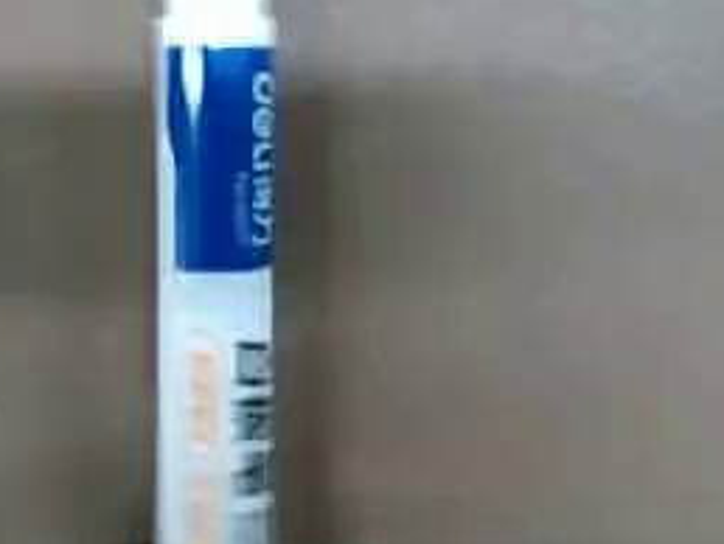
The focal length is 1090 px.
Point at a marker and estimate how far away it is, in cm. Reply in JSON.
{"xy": [217, 298], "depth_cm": 13.7}
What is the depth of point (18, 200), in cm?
14.9
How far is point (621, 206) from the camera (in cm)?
14.7
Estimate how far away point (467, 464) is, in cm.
15.1
